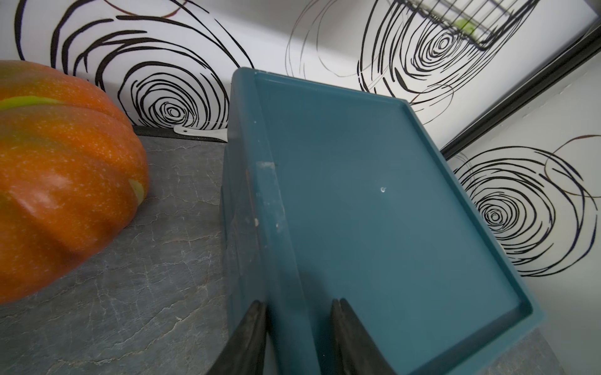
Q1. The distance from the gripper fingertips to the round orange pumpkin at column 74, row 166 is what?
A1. ~210 mm

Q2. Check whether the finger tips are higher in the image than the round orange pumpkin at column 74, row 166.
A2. no

